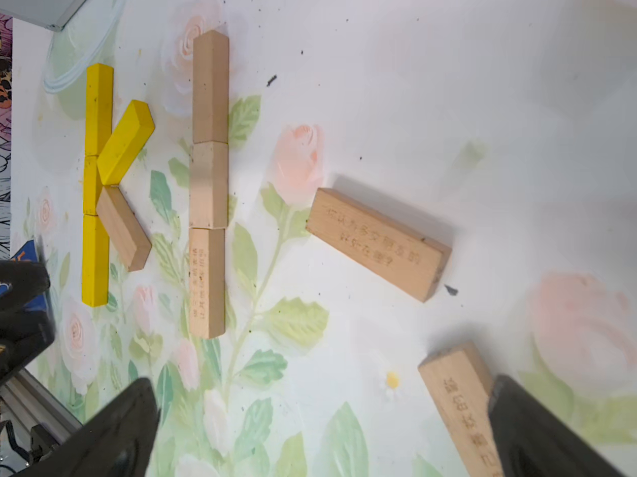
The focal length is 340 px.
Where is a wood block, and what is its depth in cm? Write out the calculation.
Pixel: (409, 258)
Endpoints: (310, 212), (439, 276)
Apparent size = √((439 - 310)² + (276 - 212)²) = 144 px
Actual size ≈ 7.5 cm
Depth = focal length · actual size / apparent size = 340 · 7.5 / 144 = 17.7 cm
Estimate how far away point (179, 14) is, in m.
0.298
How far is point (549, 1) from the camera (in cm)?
14.2
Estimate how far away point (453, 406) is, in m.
0.149
